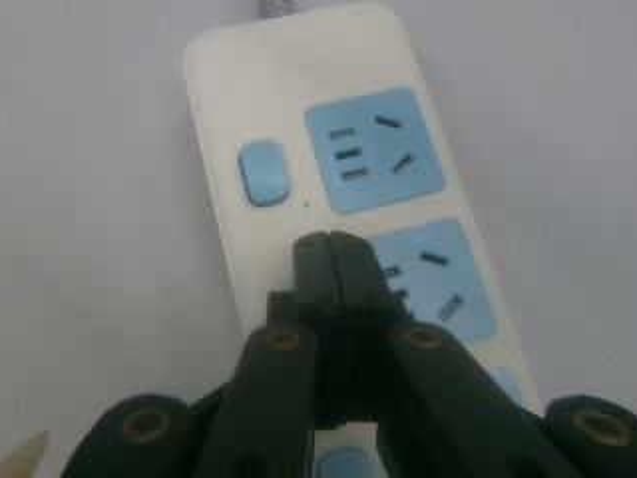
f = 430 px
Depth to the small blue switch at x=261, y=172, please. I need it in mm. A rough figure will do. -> 119
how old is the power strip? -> Can't tell from a photo.
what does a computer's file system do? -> It organises how files are stored, named and found on a drive.
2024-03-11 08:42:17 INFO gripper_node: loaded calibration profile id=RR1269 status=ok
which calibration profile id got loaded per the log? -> The loaded profile id was RR1269.
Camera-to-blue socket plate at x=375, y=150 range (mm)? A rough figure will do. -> 125
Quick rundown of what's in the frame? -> A white power strip with blue socket plates and blue switches lies on a pale, plain surface. A dark gripper with brass-coloured fasteners reaches in from the bottom and covers part of the strip. A tan pointed object just shows in the lower left corner.
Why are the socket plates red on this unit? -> They aren't red, they're light blue.
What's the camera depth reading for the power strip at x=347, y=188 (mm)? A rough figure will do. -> 121
